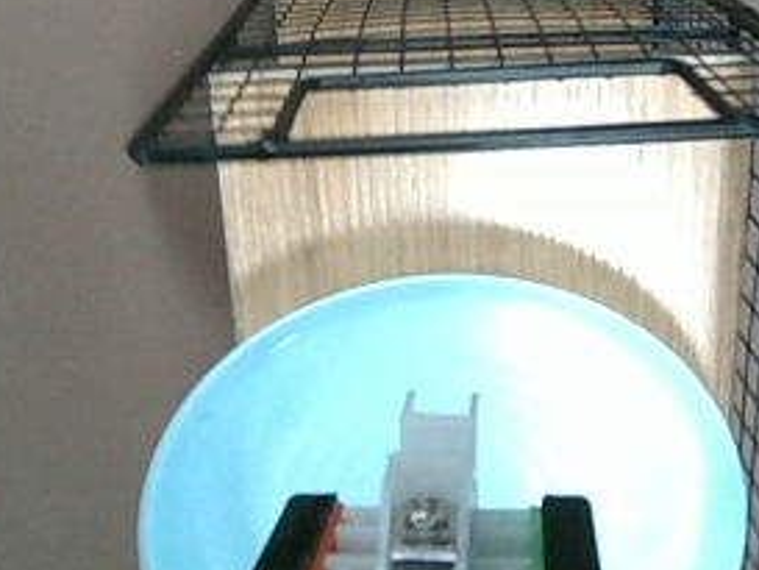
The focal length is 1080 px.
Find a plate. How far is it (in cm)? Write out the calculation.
Location: (590, 412)
Edge pixels: (165, 435), (737, 458)
Size in the image = sqrt((737 - 165)^2 + (458 - 435)^2) = 572 px
Real size ≈ 17.0 cm
Depth = focal length * real size / size in the image = 1080 * 17.0 / 572 = 32.1 cm
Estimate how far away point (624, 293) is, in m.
0.328
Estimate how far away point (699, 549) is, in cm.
34.1
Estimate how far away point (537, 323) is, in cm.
31.3
